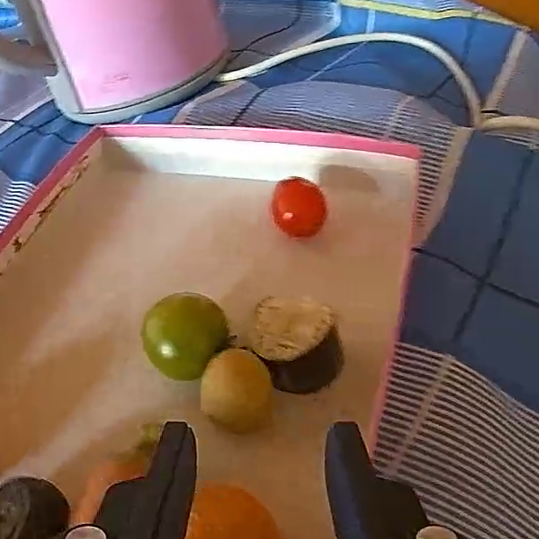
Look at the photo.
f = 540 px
In the real world, how wide is the small round fruit at x=185, y=328? (in centimeters) Leave out the unit.
Answer: 3.0
